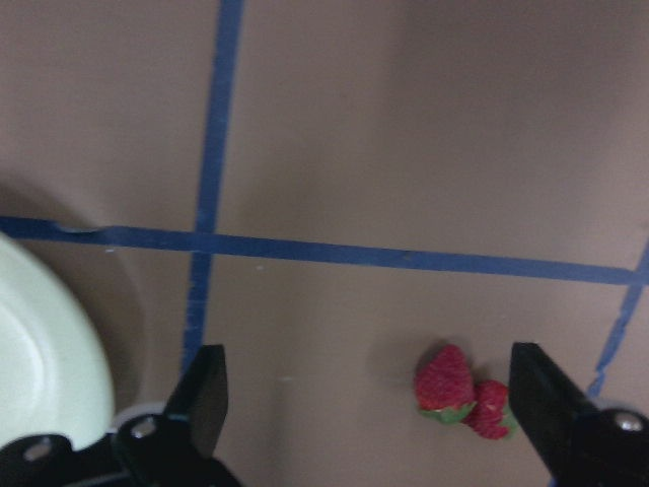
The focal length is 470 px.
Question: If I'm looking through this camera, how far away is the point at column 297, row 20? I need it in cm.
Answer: 19.5

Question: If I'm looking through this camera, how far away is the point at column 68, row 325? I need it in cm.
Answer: 20.7

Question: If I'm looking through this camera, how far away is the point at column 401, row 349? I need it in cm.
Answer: 25.8

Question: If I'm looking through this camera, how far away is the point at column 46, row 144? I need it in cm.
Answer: 19.6

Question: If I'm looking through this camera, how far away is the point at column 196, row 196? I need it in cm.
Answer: 21.3

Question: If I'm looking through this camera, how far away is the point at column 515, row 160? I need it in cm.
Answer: 23.0

